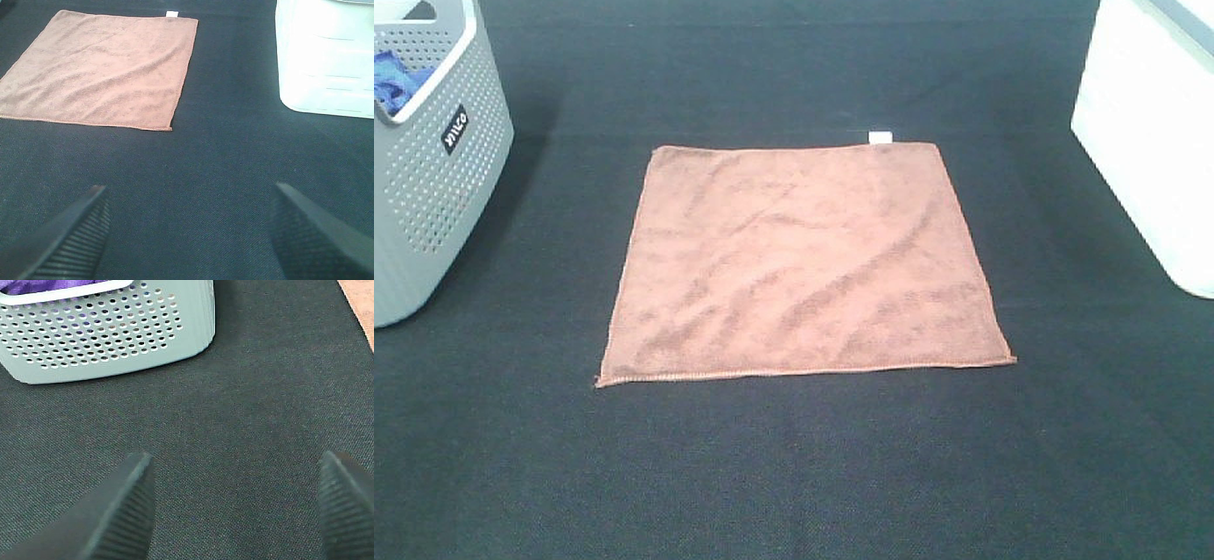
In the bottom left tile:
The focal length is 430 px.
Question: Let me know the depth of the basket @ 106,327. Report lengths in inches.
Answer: Roughly 15.8 inches

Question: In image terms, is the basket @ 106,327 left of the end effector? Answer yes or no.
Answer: Yes

